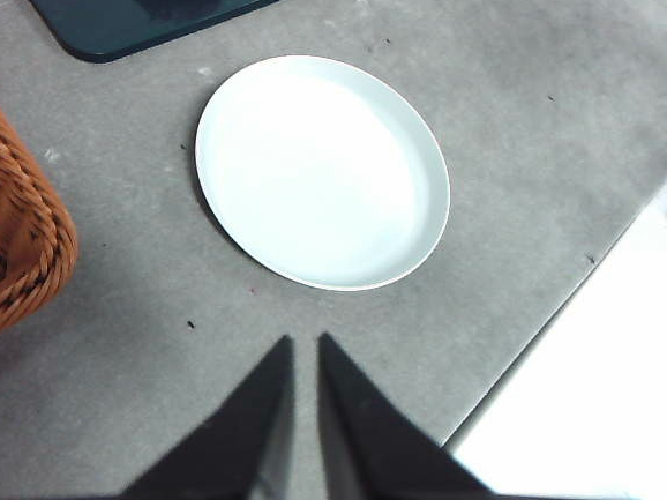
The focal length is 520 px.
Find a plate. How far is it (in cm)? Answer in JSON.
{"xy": [231, 193], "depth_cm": 34.9}
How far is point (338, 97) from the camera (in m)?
0.411
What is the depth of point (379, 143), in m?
0.406
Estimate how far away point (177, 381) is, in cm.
29.6
